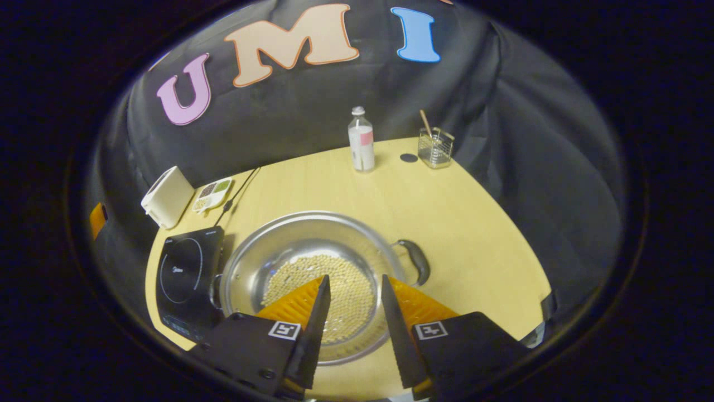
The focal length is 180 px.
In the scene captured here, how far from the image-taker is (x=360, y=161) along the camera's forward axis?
1.456 feet

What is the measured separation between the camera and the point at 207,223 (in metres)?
0.382

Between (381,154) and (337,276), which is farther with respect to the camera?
(381,154)

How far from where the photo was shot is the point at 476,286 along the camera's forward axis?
226 mm

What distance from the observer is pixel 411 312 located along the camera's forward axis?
3.21 inches

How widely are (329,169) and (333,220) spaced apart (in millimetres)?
283

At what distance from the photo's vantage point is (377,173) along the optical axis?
464 mm

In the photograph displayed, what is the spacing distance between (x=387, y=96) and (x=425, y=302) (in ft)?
1.896

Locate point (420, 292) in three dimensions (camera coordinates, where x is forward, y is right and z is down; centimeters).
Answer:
(10.4, 4.3, 6.8)

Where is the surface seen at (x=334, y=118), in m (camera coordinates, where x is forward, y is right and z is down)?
(0.493, -0.073, -0.305)

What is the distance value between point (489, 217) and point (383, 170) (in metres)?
0.305

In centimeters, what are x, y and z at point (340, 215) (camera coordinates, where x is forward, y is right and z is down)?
(26.2, -2.6, 1.7)

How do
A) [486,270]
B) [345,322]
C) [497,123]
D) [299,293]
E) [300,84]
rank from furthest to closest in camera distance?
[497,123], [300,84], [486,270], [345,322], [299,293]

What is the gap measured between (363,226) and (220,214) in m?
0.435

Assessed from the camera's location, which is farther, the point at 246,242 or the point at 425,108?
the point at 425,108

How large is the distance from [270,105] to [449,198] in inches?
22.22

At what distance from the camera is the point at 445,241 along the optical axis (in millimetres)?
301

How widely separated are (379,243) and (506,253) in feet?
0.916

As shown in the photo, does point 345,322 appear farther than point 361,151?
No

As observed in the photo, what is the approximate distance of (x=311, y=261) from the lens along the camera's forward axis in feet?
0.951

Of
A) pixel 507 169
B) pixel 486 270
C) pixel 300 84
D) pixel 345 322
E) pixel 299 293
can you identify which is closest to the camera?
pixel 299 293

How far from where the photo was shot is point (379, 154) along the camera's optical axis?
53.8 centimetres

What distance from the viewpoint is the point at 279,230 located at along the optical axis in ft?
0.896
